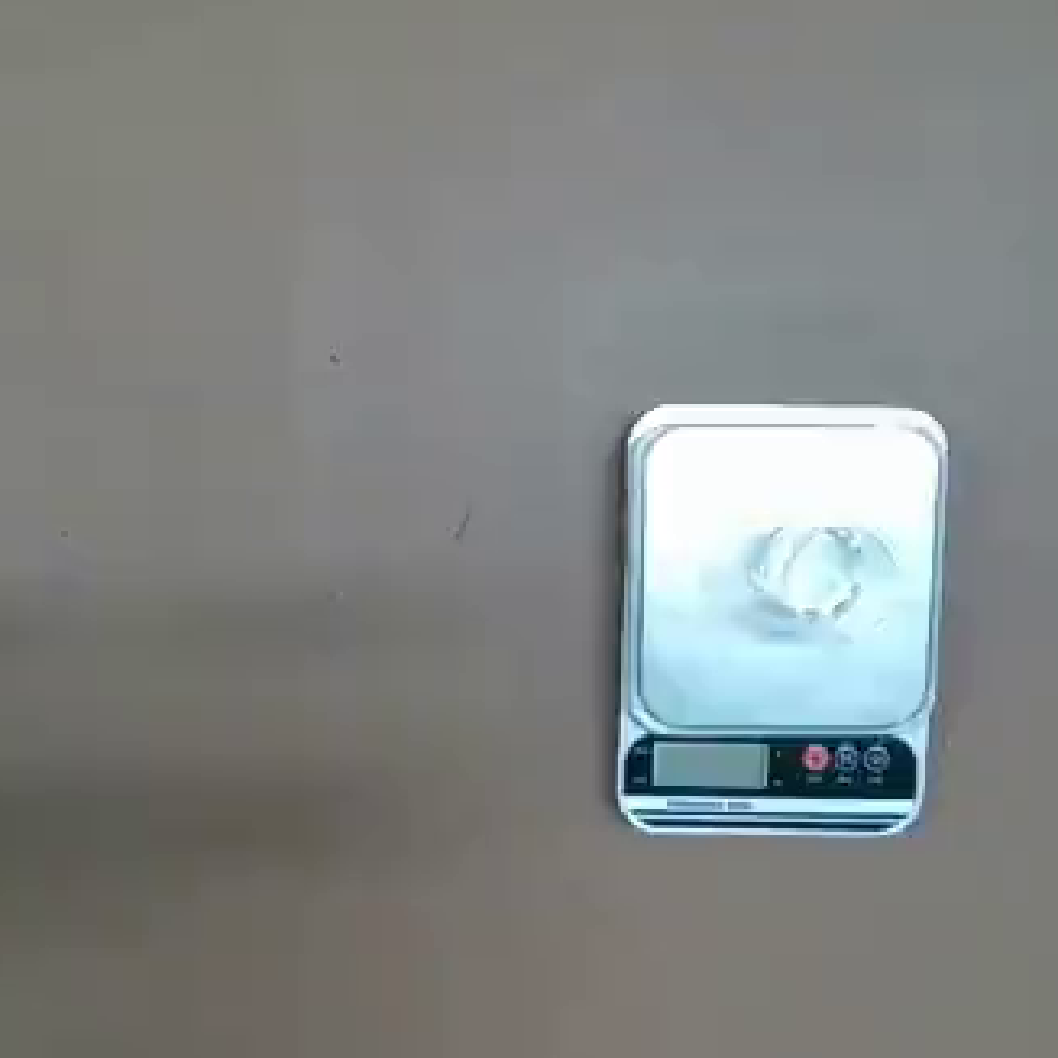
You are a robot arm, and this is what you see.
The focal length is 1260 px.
In reality, the scale is 14 cm wide.
The overall length of the scale works out to 20 cm.
